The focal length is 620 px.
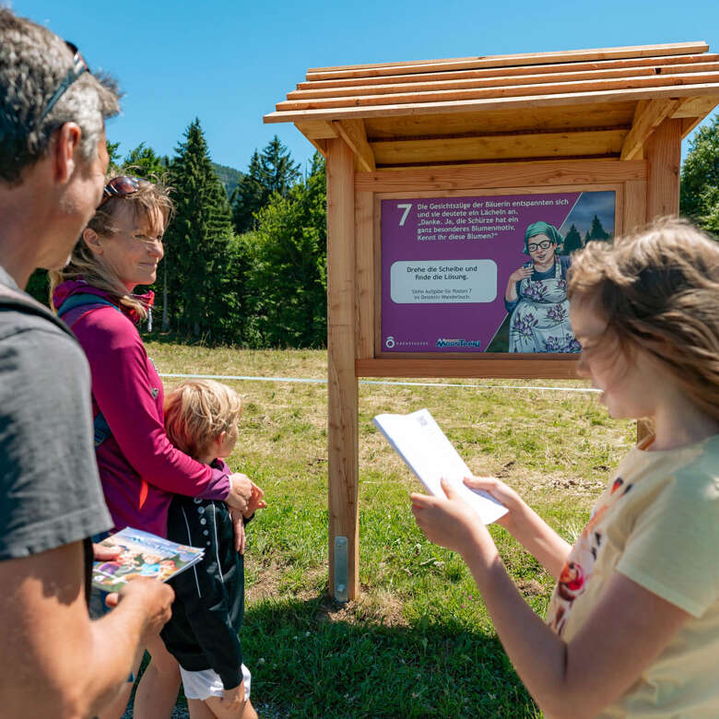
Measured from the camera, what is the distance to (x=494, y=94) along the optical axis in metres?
2.90

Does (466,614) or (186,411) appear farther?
(466,614)

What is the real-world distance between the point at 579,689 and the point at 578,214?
2.58 meters

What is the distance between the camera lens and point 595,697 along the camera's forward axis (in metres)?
1.04

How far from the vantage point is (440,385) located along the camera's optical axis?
1031 centimetres

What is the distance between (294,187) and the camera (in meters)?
39.8

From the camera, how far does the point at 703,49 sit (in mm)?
2984

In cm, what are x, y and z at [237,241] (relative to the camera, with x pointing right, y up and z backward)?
(-863, 837, -4409)

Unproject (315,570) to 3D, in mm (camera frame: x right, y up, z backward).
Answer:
(-274, -1319, -3908)

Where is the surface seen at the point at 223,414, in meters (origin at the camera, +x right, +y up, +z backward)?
(-0.48, -0.19, -2.22)

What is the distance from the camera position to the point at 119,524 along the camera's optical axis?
2.00m

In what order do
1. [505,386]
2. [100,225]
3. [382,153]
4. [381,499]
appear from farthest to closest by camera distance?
[505,386] → [381,499] → [382,153] → [100,225]

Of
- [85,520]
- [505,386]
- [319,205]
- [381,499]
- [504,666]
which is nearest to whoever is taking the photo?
[85,520]

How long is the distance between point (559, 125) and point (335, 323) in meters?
1.73

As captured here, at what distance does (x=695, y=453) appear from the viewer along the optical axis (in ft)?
3.46

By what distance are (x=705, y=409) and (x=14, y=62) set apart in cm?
129

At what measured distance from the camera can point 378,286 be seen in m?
3.34

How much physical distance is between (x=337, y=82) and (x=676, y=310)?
8.58 ft

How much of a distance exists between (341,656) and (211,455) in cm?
142

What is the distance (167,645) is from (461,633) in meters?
1.65

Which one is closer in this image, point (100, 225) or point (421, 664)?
point (100, 225)

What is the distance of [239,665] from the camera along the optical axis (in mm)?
2098

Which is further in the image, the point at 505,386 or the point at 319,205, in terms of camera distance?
the point at 319,205
